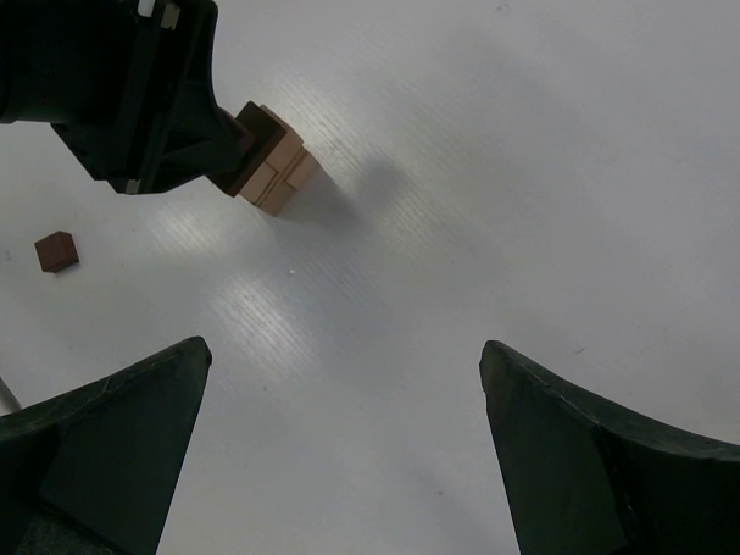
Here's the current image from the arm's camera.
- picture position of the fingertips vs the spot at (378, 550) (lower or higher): Higher.
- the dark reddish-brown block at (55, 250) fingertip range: 404 mm.
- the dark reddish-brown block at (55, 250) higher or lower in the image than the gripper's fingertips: Higher.
